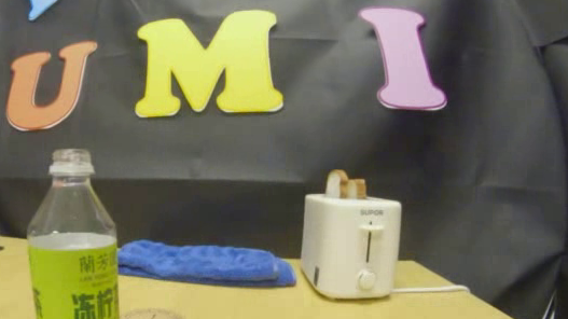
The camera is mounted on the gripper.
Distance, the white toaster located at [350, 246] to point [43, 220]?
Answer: Roughly 40.1 centimeters.
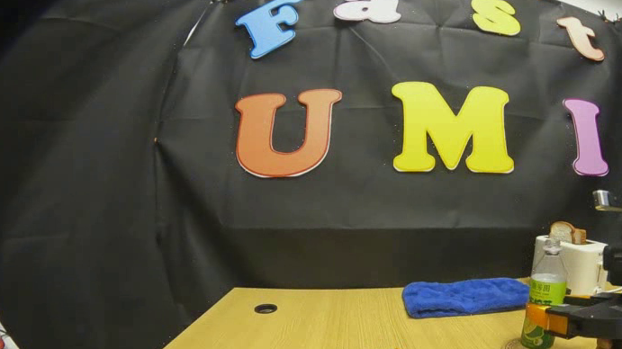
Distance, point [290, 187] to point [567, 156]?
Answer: Roughly 78.3 centimeters.
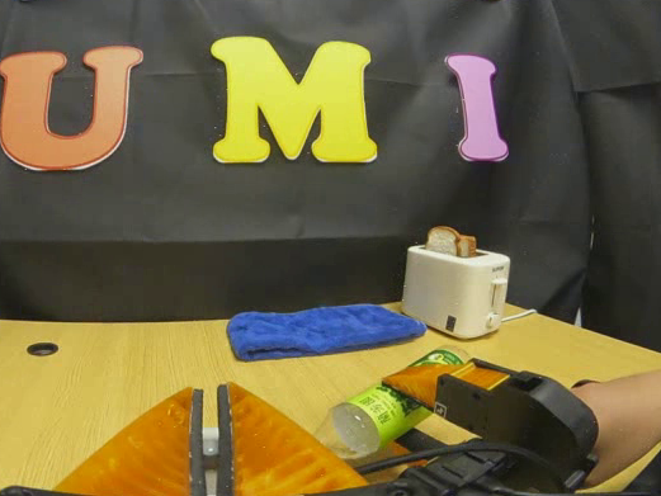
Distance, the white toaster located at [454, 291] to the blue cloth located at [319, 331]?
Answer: Roughly 23.9 centimeters.
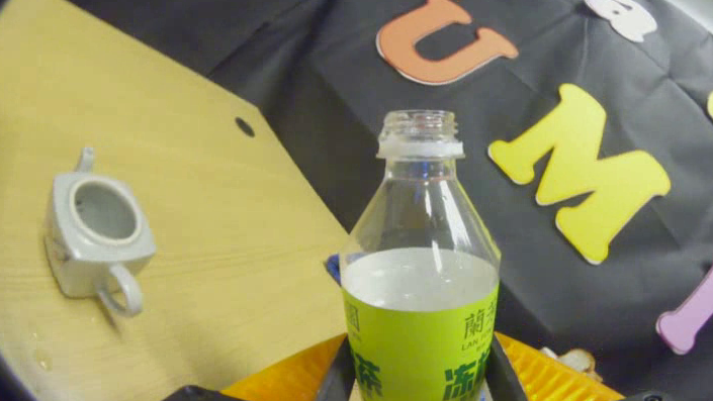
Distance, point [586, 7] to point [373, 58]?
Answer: Roughly 68.1 centimeters.
